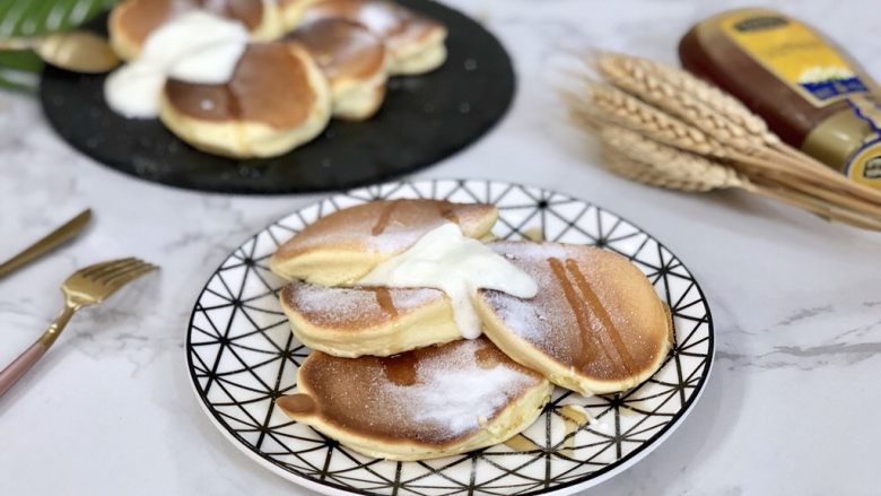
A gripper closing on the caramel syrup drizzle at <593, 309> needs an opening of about 0.012 m.
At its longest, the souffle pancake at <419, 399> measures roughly 0.109 m.
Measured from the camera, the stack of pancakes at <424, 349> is 0.585 m away.
